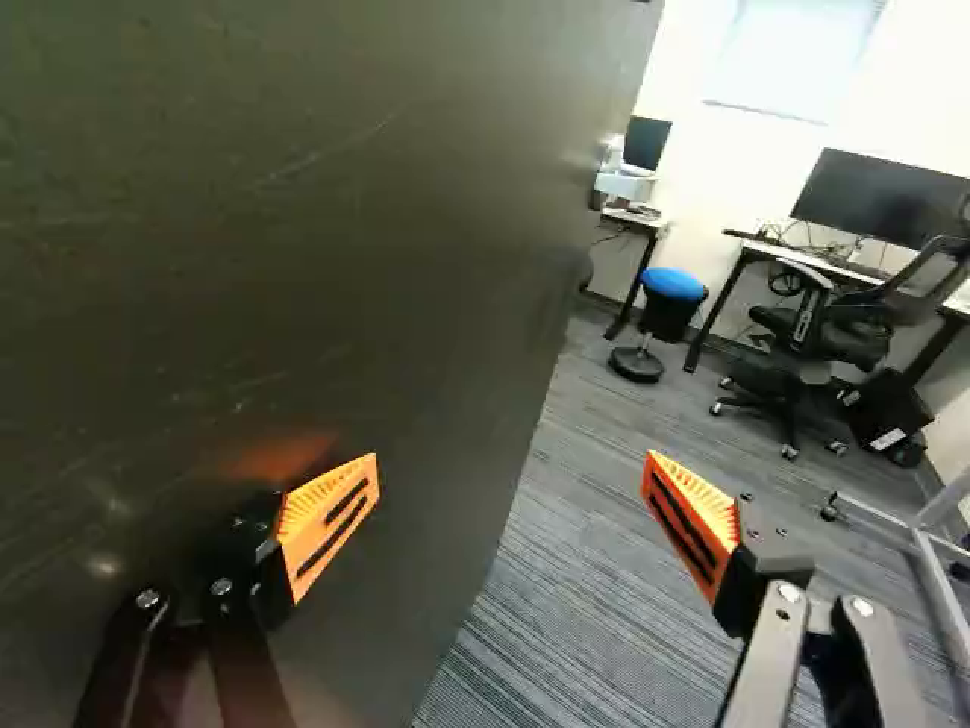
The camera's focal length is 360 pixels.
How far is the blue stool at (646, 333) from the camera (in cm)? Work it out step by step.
Real size ≈ 61.5 cm
Edges: (622, 375), (682, 272)
Size in pixels = √((682 - 622)² + (375 - 272)²) = 119 px
Depth = focal length × real size / size in pixels = 360 × 61.5 / 119 = 186.1 cm
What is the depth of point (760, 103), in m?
2.042
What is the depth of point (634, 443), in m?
1.596
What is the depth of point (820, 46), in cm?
183.1
